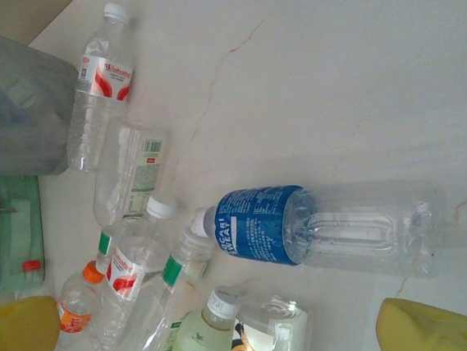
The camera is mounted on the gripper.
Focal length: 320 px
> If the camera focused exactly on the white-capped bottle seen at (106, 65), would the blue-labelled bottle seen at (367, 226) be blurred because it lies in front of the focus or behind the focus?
in front of the focus
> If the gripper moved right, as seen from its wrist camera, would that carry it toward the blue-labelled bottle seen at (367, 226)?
yes
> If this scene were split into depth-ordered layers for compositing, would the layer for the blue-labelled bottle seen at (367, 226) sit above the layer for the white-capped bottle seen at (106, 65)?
yes
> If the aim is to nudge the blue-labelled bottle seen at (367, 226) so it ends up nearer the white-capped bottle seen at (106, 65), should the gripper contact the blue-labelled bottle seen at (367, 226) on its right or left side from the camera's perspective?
right
